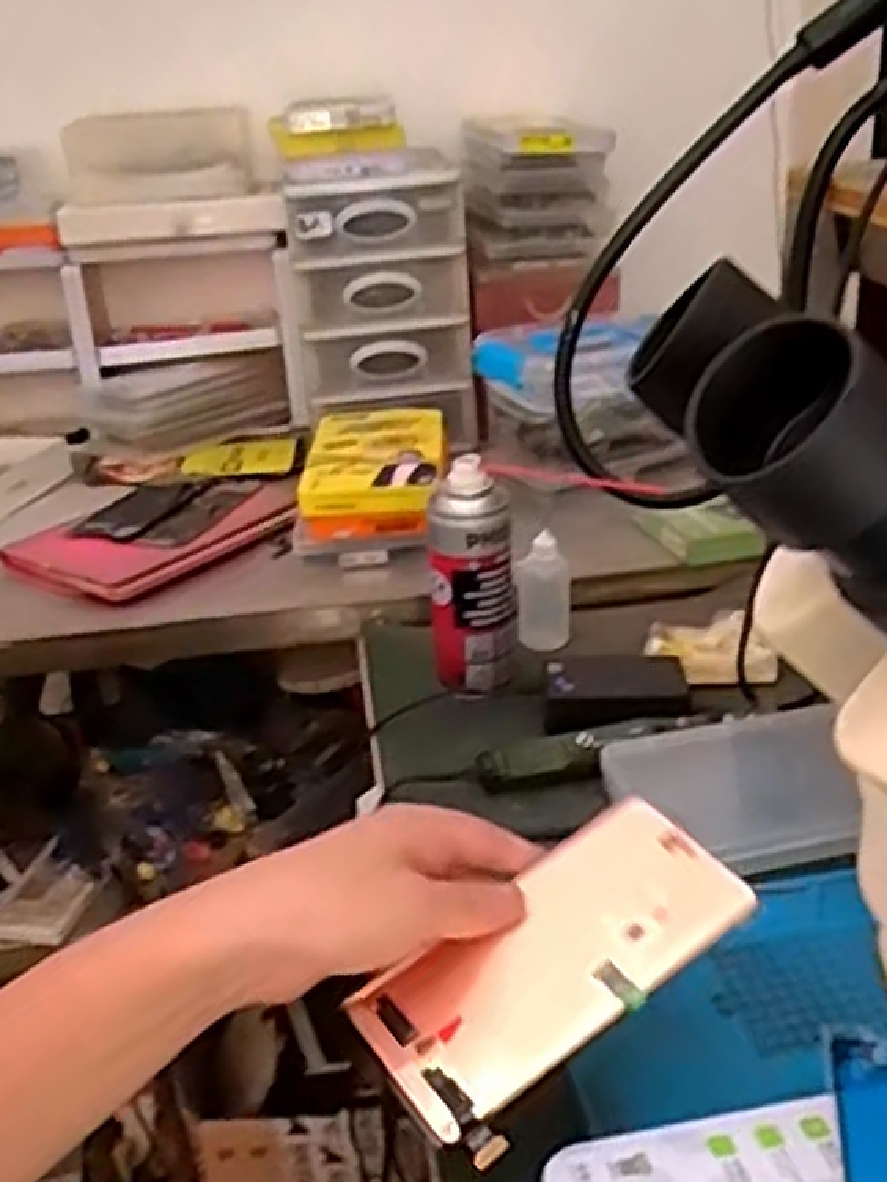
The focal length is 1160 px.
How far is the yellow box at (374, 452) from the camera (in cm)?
93.2
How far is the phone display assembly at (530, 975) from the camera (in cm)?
45.5
